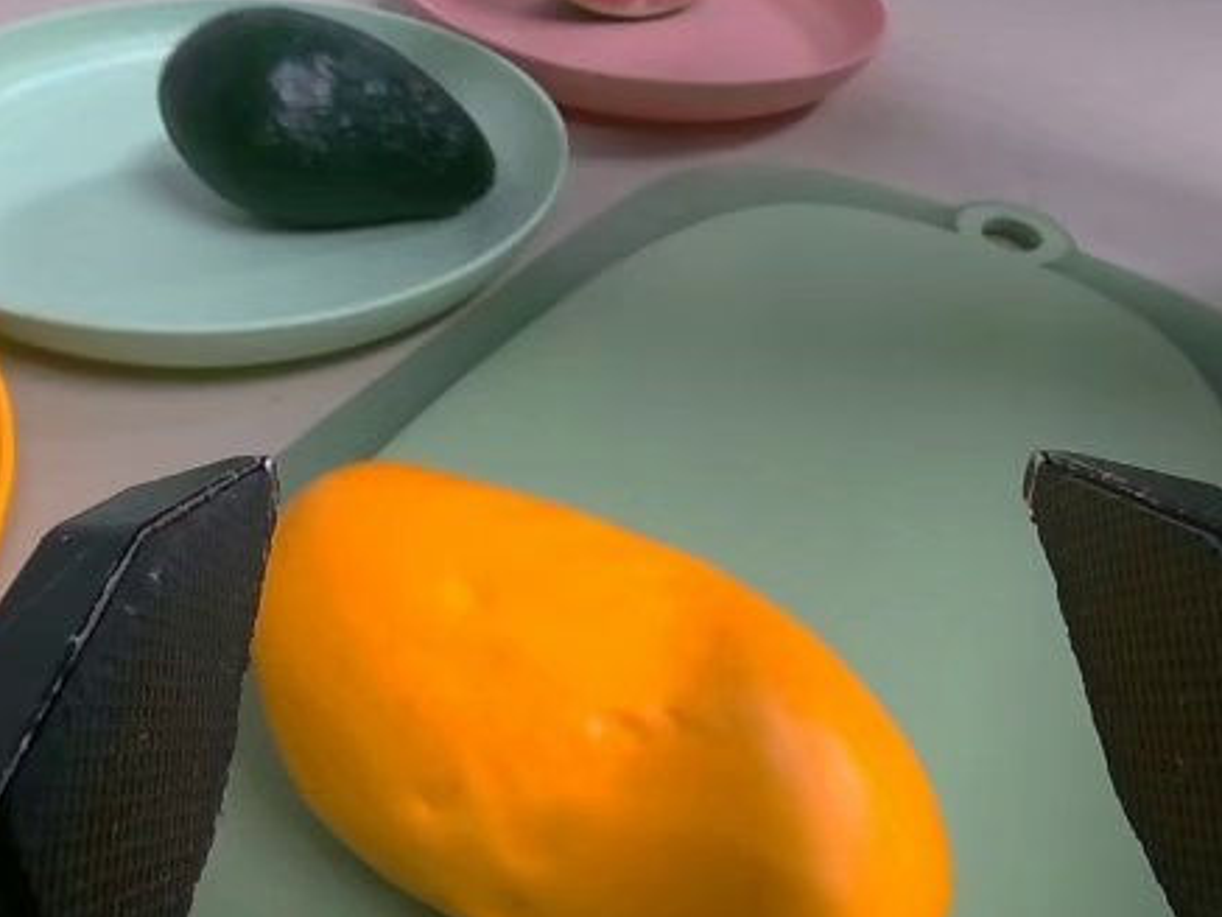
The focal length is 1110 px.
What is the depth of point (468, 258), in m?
0.286
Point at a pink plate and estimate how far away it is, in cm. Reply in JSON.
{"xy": [789, 20], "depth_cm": 44.3}
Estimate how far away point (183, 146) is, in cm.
28.4
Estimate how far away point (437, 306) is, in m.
0.260
